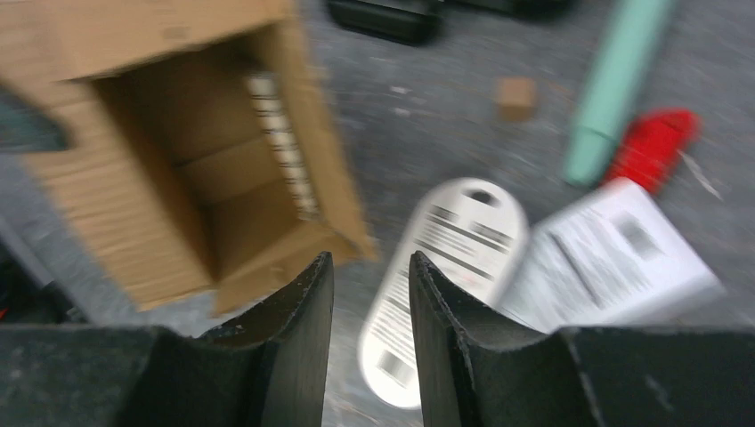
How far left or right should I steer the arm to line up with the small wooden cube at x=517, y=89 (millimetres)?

About 113 millimetres to the right.

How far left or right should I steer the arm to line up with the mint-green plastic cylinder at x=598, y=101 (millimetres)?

About 162 millimetres to the right.

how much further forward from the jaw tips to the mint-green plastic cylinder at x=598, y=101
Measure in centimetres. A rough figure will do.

Around 16 centimetres to go.

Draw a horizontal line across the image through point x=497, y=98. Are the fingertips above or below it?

The fingertips appear below point x=497, y=98 in the image.

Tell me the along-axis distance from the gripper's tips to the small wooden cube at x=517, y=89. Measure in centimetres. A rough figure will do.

18 centimetres ahead.

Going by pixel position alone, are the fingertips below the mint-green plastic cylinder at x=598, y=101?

Yes.

